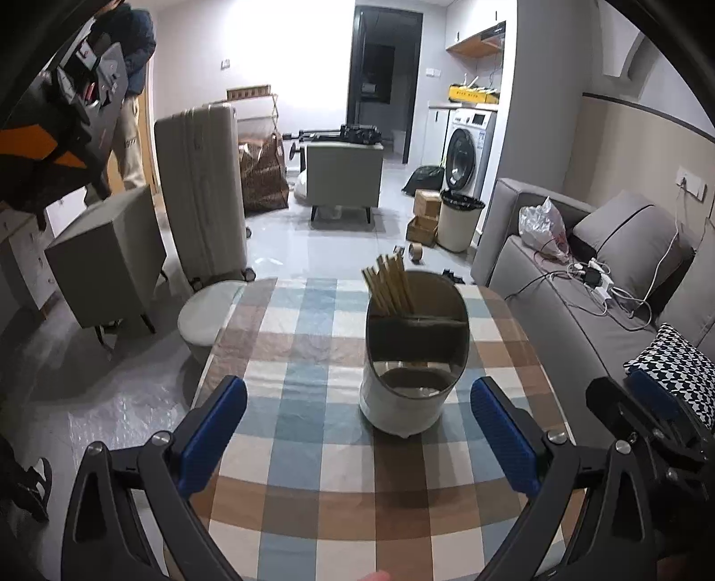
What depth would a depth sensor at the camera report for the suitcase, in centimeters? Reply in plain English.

The depth of the suitcase is 80.3 cm.

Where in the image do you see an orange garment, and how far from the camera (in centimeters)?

I can't see the orange garment here.

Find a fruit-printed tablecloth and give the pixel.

I can't tell, because I don't see any fruit-printed tablecloth.

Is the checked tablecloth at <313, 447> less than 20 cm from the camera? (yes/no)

No

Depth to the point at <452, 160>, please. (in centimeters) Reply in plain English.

Seen from the camera, the point at <452, 160> lies at a depth of 175.1 cm.

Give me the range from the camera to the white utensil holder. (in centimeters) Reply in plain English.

In this image, the depth of the white utensil holder is roughly 27.3 cm.

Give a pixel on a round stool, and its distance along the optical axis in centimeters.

<206, 313>, 69.9 cm

